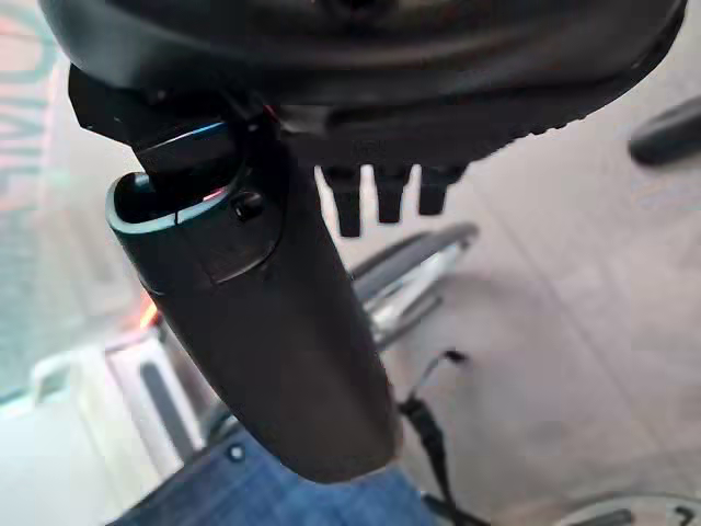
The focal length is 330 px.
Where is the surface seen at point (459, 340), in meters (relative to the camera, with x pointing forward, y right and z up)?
(0.722, 0.243, -0.145)

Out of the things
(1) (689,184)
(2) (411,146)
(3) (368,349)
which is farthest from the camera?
(1) (689,184)

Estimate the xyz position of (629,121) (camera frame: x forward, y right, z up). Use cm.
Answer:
(52.3, 45.0, 24.6)

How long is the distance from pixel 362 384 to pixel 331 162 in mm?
59

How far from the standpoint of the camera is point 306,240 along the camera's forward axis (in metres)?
0.069

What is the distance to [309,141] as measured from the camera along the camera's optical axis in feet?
0.205

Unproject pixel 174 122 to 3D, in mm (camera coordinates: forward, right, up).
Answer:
(50, -26, 23)

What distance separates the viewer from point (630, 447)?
1.933ft

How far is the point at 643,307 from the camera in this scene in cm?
55.6

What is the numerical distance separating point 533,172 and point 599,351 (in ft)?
1.138

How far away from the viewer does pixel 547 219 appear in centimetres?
60.8

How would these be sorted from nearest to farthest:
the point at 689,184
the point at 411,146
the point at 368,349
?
the point at 411,146, the point at 368,349, the point at 689,184

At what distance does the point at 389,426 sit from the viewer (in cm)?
10.2

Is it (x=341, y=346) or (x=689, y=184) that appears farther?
(x=689, y=184)

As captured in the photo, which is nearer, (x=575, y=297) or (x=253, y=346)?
(x=253, y=346)

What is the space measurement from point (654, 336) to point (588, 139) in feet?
1.158

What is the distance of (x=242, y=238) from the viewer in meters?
0.062

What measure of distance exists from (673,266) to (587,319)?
14.9 centimetres

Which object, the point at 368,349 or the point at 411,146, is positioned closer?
the point at 411,146

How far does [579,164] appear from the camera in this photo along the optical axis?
1.867 ft

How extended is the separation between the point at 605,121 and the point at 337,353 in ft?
2.245

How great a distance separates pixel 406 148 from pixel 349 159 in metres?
0.011

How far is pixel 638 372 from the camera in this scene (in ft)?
1.876
